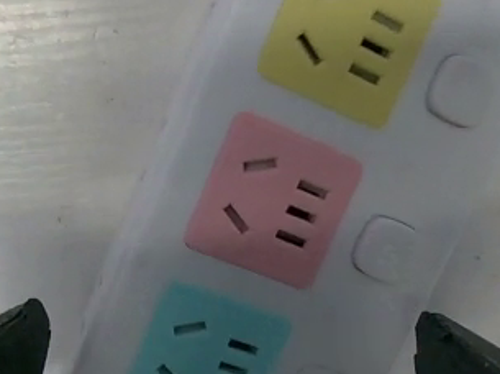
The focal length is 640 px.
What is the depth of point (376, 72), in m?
0.148
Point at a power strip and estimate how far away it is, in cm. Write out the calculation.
Location: (394, 5)
Edges: (171, 114), (452, 244)
Size in pixels = √((452 - 171)² + (244 - 114)²) = 310 px
Actual size ≈ 7.7 cm
Depth = focal length × actual size / size in pixels = 640 × 7.7 / 310 = 15.9 cm
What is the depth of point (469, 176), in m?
0.159
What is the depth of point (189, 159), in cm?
14.4
